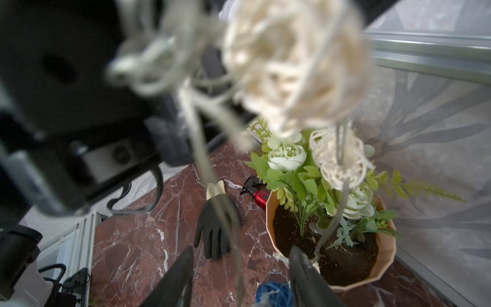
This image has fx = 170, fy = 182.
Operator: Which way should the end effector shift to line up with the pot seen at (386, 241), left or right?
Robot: Pretty sure it's right.
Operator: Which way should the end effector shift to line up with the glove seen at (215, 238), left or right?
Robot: Pretty sure it's left.
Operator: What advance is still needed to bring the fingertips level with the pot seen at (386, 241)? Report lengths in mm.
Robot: Around 123 mm forward.
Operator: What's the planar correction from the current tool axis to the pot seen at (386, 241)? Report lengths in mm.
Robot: Move 228 mm right and 145 mm down.
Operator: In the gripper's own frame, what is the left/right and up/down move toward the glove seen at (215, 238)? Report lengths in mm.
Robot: You'd move 71 mm left and 329 mm down.
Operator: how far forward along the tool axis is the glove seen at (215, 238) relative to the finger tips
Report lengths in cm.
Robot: Approx. 27.6 cm.
